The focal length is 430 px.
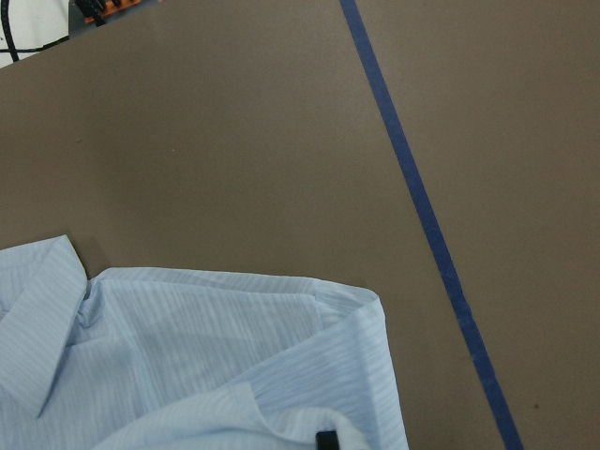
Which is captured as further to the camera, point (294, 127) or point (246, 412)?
point (294, 127)

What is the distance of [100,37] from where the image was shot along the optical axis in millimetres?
325

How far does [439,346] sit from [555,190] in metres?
0.123

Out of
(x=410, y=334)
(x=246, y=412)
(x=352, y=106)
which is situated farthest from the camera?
(x=352, y=106)

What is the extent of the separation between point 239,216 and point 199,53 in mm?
123

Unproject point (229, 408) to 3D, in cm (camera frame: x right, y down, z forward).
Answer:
(-3.9, 9.9, 23.3)

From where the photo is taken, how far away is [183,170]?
0.305 meters

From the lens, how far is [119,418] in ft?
0.942

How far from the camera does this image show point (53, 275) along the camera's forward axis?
29.5cm

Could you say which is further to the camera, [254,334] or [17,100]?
[17,100]

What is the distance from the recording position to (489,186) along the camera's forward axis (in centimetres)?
27.9

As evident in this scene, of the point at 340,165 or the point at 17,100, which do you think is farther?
the point at 17,100

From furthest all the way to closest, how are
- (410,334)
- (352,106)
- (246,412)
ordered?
1. (352,106)
2. (410,334)
3. (246,412)

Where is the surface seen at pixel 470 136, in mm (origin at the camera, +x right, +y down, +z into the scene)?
(111, -57, 285)

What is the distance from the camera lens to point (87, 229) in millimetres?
308

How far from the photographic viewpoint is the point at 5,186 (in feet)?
1.047

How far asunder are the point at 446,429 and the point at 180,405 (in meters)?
0.160

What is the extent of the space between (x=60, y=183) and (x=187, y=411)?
190 mm

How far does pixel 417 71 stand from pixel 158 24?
0.628 ft

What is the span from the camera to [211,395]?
242mm

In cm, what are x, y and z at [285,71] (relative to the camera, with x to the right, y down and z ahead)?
(-1.1, -10.7, 30.5)

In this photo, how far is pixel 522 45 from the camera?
0.943 ft

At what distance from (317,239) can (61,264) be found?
0.574ft
